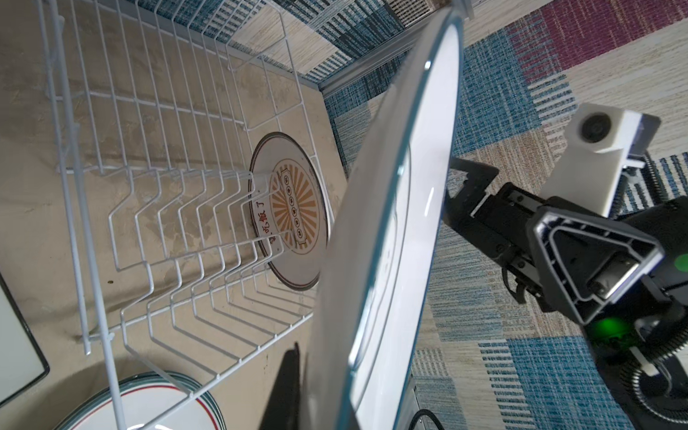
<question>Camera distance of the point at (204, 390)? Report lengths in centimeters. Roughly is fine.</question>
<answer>24 cm</answer>
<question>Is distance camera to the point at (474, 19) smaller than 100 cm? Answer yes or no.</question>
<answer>yes</answer>
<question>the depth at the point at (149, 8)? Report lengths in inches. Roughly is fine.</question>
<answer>16 in</answer>
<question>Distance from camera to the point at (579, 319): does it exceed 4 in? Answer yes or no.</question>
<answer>yes</answer>
